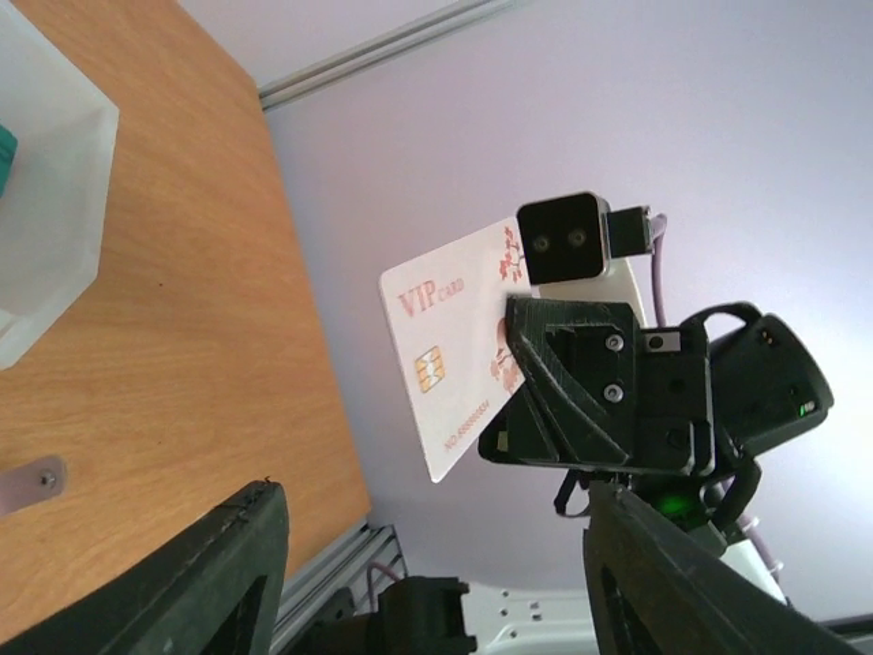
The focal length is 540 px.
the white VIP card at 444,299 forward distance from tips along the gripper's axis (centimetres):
5.6
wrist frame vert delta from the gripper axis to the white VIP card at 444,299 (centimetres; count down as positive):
-1.7
